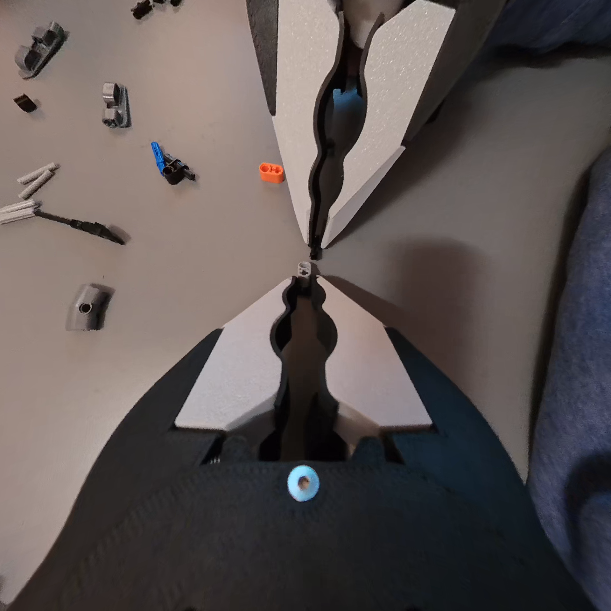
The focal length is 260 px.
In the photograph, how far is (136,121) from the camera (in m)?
0.177

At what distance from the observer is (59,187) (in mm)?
166

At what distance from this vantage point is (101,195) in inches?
6.50

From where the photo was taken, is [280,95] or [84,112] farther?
[84,112]

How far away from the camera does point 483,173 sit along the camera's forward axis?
17.3 cm

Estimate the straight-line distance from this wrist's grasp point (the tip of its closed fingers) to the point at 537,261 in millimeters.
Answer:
147

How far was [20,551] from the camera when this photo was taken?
12.4cm

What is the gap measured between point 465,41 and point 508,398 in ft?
0.541

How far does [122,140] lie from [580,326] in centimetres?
29.2

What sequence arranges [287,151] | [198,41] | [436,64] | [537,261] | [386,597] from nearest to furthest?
[386,597] < [436,64] < [287,151] < [537,261] < [198,41]

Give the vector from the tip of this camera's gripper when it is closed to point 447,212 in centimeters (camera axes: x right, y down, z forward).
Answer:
(9.3, -4.5, 1.6)

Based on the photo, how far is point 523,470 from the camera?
5.36 inches

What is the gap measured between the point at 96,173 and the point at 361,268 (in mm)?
183

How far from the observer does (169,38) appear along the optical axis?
19.3 cm

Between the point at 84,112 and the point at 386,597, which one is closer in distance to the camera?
the point at 386,597

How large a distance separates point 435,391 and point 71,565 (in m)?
0.083

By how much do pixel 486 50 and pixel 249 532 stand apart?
0.314 metres

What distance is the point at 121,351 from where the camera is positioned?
145 millimetres

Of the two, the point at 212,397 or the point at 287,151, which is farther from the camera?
the point at 287,151

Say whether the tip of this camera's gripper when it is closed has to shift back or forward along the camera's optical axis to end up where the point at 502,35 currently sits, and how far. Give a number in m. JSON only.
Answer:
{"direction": "forward", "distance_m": 0.021}

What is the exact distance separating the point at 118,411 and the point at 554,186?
30.4 cm

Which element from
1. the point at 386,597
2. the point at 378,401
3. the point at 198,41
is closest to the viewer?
the point at 386,597

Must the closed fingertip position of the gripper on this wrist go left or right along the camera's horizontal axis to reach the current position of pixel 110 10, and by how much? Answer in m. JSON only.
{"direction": "left", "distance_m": 0.150}

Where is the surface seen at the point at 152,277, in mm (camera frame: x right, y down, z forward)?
(-92, -17, 154)

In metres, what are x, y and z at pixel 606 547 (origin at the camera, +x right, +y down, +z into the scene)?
(0.126, 0.101, 0.107)

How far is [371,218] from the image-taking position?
0.165 metres

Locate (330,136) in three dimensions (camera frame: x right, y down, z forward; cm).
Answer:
(1.7, -11.6, 17.7)
